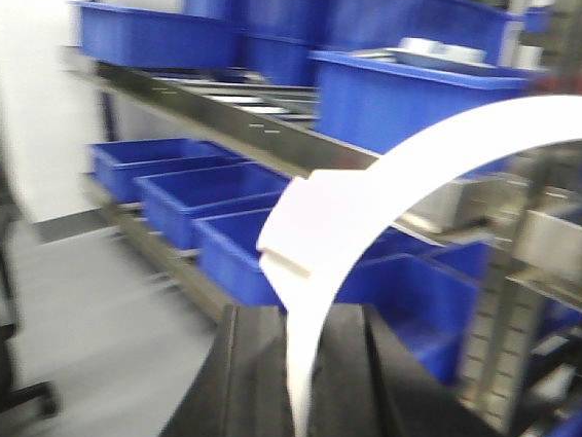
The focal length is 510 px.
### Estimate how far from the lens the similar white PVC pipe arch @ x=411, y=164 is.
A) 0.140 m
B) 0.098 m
B

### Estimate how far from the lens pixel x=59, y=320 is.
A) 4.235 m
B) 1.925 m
B

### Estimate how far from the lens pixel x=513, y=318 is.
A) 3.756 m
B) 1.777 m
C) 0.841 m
C

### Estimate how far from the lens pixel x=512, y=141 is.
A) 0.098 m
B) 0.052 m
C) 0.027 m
A

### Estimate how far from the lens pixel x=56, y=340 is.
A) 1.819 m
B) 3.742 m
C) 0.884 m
A

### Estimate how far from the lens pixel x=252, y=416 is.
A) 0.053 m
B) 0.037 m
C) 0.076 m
C

